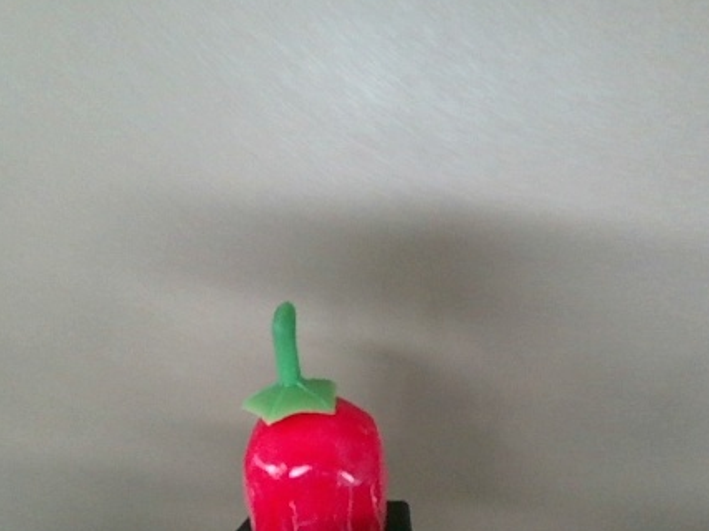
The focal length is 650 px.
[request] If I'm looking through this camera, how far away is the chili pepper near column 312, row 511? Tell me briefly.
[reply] Somewhere near 0.126 m.
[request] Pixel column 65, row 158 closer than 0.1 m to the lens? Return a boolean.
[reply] False
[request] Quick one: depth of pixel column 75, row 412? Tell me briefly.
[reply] About 0.241 m from the camera.
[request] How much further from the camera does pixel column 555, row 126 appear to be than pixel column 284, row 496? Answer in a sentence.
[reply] I'd say 0.081 m.
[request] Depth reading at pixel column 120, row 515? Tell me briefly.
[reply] Somewhere near 0.247 m.
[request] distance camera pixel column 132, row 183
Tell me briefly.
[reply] 0.225 m or so.
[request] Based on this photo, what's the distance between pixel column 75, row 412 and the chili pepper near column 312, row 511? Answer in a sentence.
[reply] I get 0.151 m.
